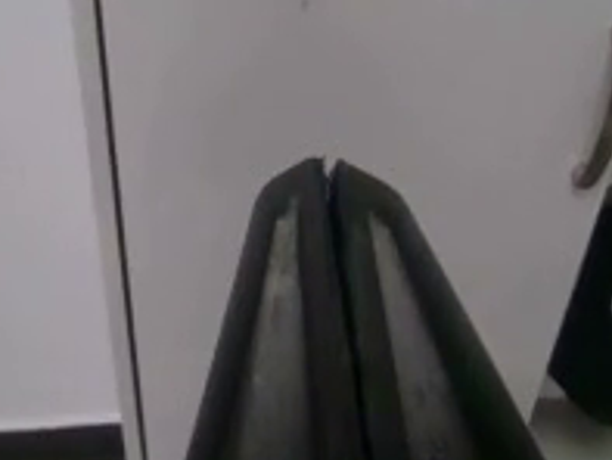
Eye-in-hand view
Between point (73, 262) and point (181, 128), the object deeper in the scene is point (73, 262).
From point (365, 41) to point (73, 262) it is 0.572 m.
Of point (420, 32) and point (7, 287), the camera is closer to point (420, 32).
The estimated depth of point (76, 138) from the camera is 0.868 m.
